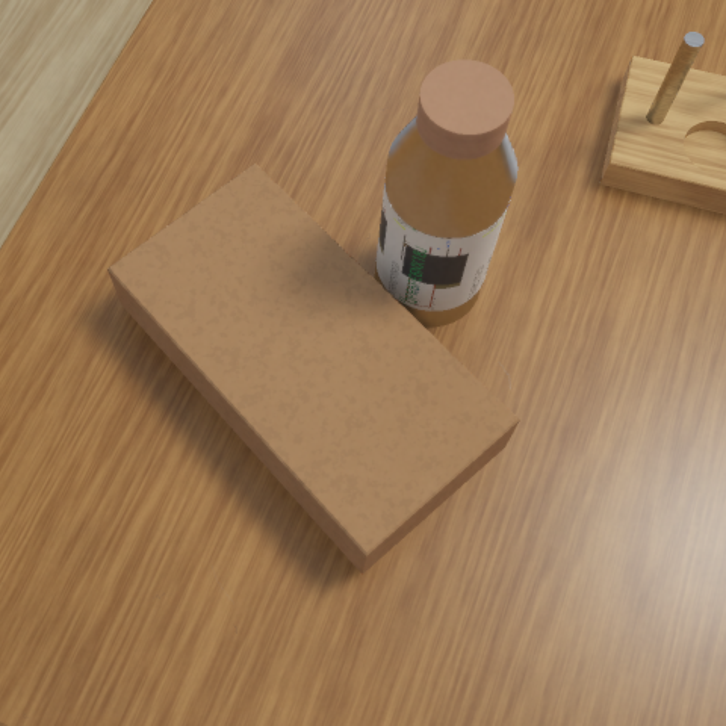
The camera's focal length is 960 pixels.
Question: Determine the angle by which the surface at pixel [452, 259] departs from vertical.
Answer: 0 deg

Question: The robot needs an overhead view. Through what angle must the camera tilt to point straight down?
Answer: 24 deg

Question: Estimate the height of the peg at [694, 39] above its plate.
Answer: 4.9 centimeters

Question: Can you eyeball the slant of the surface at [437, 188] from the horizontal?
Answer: 67 deg

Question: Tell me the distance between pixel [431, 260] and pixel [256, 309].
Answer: 7.0 centimeters

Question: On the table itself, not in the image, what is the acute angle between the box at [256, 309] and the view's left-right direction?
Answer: 48 deg

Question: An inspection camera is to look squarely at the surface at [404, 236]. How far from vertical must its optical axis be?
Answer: 90 deg

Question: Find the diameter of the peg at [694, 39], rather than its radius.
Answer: 0.8 centimeters

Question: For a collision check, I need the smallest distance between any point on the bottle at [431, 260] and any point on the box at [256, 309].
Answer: 0.7 centimeters

